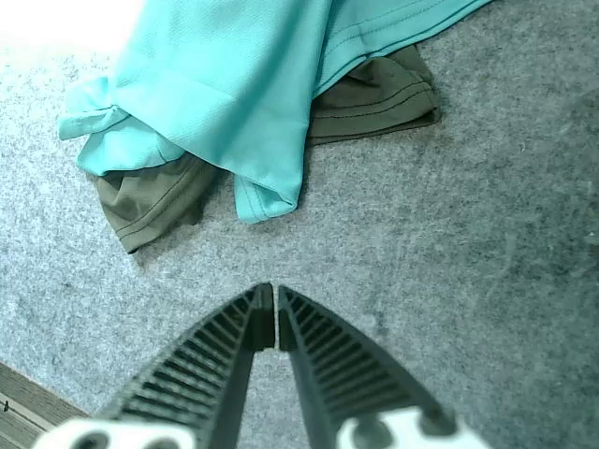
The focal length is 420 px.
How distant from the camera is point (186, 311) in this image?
0.942 feet

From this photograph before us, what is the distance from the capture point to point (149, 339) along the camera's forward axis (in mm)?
293

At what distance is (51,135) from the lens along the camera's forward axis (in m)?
0.332

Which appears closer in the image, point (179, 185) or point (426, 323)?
point (426, 323)

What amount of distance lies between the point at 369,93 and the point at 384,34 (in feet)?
0.115

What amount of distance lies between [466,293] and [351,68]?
0.144 m

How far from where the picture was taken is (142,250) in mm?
300

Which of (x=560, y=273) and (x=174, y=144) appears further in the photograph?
(x=174, y=144)

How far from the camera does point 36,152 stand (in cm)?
33.5

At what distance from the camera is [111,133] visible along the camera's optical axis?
0.277 meters

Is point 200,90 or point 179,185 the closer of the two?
point 200,90

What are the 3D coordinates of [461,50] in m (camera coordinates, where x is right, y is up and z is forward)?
(0.096, 0.103, 0.249)

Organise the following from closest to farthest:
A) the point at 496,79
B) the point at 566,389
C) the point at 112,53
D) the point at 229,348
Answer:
the point at 229,348
the point at 566,389
the point at 496,79
the point at 112,53

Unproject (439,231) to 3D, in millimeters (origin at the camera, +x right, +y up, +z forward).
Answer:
(82, -3, 245)

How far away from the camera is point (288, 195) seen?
0.260 m

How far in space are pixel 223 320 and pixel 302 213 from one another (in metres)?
0.158

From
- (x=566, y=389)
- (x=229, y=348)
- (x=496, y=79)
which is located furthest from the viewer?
(x=496, y=79)

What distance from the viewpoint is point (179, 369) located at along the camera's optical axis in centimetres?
9.6

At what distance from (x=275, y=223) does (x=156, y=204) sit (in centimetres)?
7.7

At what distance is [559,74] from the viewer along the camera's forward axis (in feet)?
0.767

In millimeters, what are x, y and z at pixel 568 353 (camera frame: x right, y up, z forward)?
(142, -67, 222)

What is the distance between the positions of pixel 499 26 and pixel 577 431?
0.225 metres

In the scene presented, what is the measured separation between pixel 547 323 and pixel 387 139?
13.4 centimetres
